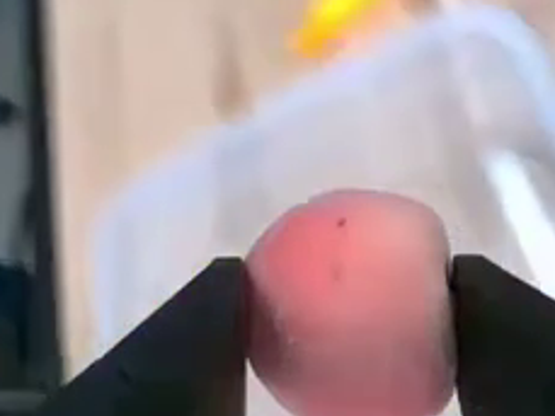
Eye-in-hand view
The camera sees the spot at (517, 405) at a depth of 8 cm.
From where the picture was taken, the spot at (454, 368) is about 10 cm away.
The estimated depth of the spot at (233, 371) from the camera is 9 cm.
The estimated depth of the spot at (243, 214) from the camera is 36 cm.
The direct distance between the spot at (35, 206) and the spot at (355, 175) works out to 20 cm.
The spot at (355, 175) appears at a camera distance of 33 cm.
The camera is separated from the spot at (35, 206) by 43 cm.
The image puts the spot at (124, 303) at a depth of 29 cm.
